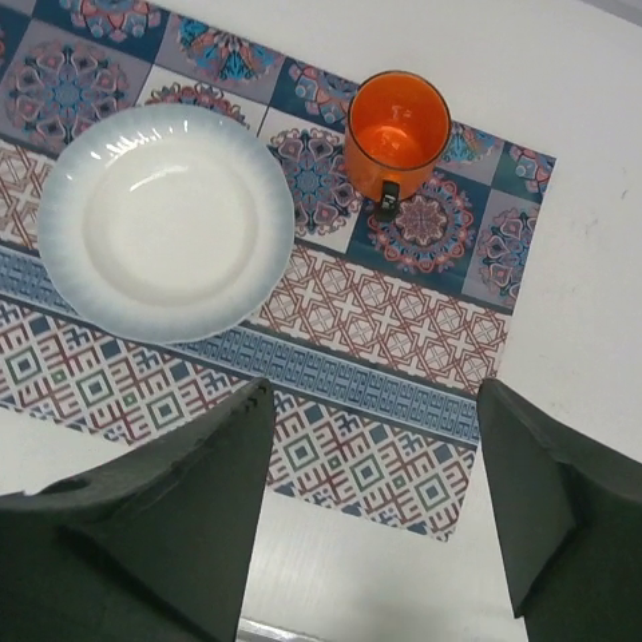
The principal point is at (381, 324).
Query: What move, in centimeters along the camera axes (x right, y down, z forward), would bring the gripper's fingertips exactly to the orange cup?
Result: (1.8, -21.2, 34.4)
